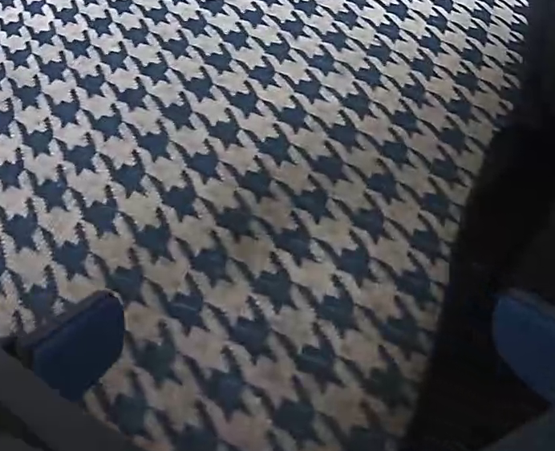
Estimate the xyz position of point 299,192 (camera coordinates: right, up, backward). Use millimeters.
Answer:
(9, 14, -250)

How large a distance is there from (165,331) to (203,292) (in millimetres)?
21

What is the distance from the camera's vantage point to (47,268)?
0.704ft

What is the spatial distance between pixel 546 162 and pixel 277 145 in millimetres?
120

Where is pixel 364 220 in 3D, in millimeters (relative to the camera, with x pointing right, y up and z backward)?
(35, 2, -242)

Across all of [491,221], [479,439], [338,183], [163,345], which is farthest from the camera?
[338,183]

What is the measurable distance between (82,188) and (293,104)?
108 millimetres

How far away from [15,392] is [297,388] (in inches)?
5.12

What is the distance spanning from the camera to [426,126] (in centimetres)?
28.0

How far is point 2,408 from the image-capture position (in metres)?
0.07

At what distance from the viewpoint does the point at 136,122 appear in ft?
0.87

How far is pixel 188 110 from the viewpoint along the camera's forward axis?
0.28m

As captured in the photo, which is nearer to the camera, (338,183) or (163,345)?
(163,345)

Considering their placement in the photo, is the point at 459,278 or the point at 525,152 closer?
the point at 459,278

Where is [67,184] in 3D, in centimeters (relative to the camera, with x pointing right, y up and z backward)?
(-8.8, 1.6, -23.9)

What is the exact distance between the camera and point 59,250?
0.722ft

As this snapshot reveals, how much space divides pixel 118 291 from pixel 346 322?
8.3cm

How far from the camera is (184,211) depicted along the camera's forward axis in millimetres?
239

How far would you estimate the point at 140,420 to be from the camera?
0.601ft

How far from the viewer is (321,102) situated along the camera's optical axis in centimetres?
28.4

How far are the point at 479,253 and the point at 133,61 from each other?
0.19 metres

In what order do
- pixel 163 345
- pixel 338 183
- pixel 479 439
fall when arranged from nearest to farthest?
pixel 479 439
pixel 163 345
pixel 338 183

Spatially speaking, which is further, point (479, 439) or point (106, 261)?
point (106, 261)
